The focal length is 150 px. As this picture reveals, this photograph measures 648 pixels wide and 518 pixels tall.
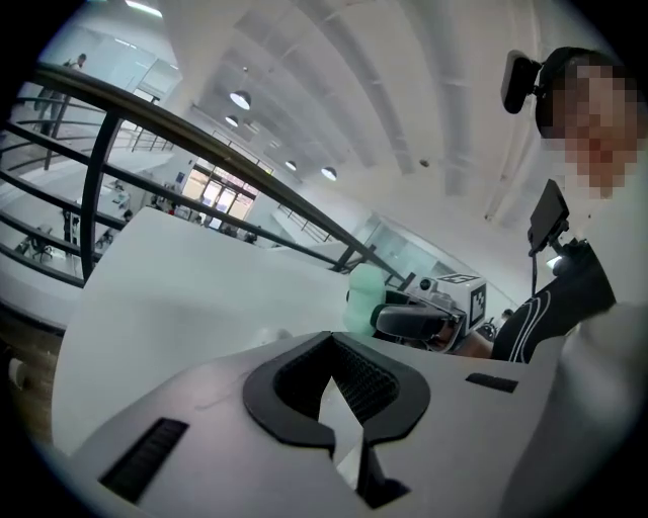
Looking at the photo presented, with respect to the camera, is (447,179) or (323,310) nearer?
(323,310)

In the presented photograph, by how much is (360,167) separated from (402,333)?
21.793 feet

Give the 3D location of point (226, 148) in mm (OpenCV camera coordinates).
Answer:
(-364, -397, 415)

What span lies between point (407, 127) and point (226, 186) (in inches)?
280.89

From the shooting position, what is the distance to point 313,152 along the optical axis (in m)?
5.907

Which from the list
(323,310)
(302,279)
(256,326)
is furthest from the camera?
(302,279)

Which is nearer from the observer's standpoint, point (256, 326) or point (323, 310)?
point (256, 326)

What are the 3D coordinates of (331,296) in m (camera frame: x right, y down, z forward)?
(0.014, 0.173, 0.686)

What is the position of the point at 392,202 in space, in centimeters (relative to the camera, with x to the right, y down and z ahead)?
(206.7, -183.2, 459.1)

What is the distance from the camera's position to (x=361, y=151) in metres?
4.606

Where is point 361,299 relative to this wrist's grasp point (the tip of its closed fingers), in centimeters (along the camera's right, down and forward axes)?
(2.8, -1.0, 4.9)

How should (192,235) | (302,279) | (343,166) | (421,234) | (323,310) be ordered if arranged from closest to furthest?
(192,235)
(323,310)
(302,279)
(421,234)
(343,166)

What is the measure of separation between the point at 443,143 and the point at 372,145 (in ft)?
7.723

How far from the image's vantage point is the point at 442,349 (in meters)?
0.156

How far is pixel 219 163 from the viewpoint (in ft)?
1.411

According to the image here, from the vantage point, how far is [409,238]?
5.329 metres

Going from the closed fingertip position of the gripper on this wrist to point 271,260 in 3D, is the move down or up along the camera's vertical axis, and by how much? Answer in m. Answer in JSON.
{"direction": "up", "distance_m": 0.048}

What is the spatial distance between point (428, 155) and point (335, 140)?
320.3 cm

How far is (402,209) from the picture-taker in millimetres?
4361

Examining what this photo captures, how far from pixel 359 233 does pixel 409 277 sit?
2.550 metres

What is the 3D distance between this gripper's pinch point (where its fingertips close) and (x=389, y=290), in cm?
15.5

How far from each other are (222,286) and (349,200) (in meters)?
5.879

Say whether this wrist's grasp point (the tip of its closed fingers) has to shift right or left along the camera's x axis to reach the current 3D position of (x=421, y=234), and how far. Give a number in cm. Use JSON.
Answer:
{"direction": "right", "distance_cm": 262.6}

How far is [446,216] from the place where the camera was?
3.580 m

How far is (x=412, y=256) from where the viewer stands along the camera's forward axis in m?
5.401

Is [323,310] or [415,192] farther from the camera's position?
[415,192]

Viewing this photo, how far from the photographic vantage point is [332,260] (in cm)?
126.0
